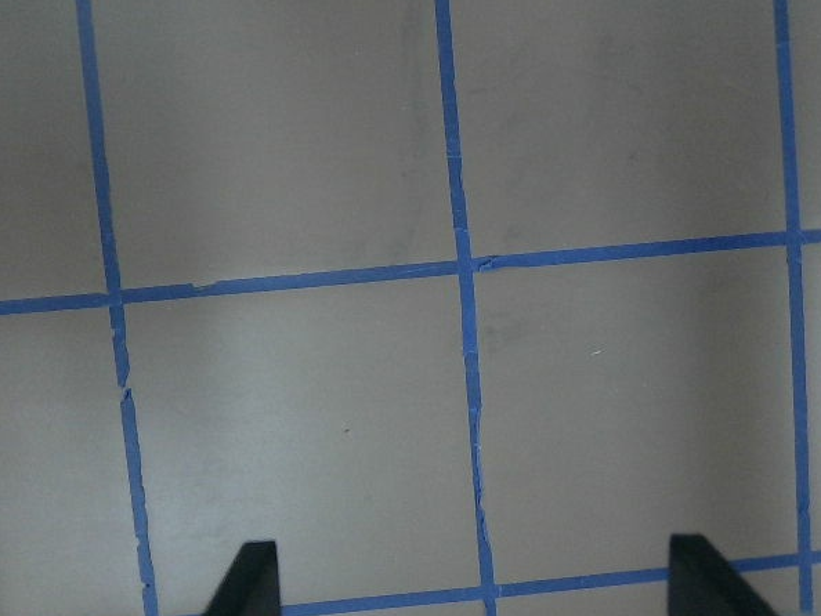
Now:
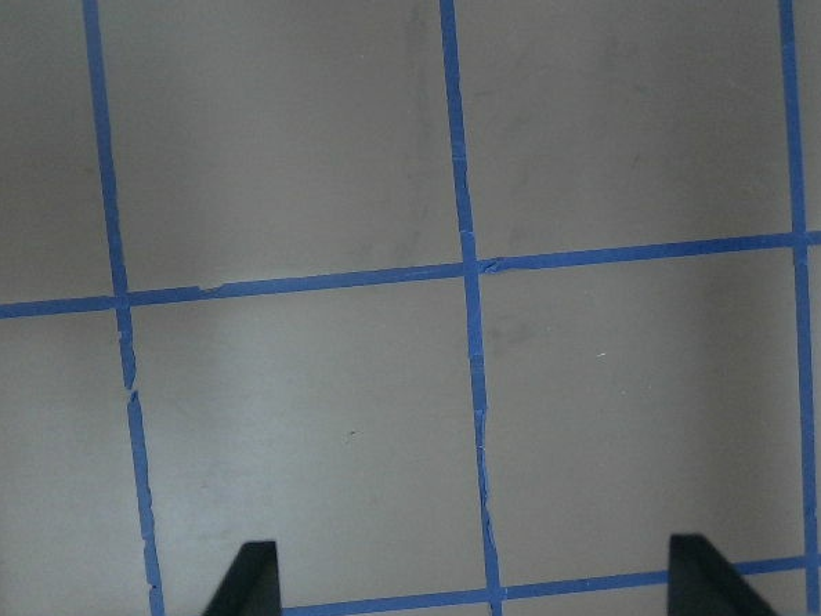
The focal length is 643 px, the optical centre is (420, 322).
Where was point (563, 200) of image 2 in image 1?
[558, 198]
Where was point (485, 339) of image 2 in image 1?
[480, 336]
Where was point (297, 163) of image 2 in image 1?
[292, 161]
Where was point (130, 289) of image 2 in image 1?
[123, 286]
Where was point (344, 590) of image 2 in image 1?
[339, 588]
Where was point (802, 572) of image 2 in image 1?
[795, 570]
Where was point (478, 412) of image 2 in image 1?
[473, 410]
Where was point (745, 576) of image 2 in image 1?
[743, 575]
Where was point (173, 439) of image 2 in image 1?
[167, 437]
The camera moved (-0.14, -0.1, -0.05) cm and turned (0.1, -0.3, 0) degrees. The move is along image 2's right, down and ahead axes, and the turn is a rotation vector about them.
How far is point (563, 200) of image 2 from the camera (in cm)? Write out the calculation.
Same point in image 1: (558, 198)
Lens distortion: small
Without the rotation = (558, 198) rotated by (-0.1, 0.3, 0) degrees = (561, 199)
Shift in x = 561 - 563 = -2 px, too small to triangulate
Depth ≈ 45.1 cm
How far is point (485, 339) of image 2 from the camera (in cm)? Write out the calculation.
Same point in image 1: (480, 336)
Lens distortion: small
Without the rotation = (480, 336) rotated by (-0.1, 0.3, 0) degrees = (483, 337)
Shift in x = 483 - 485 = -2 px, too small to triangulate
Depth ≈ 45.6 cm
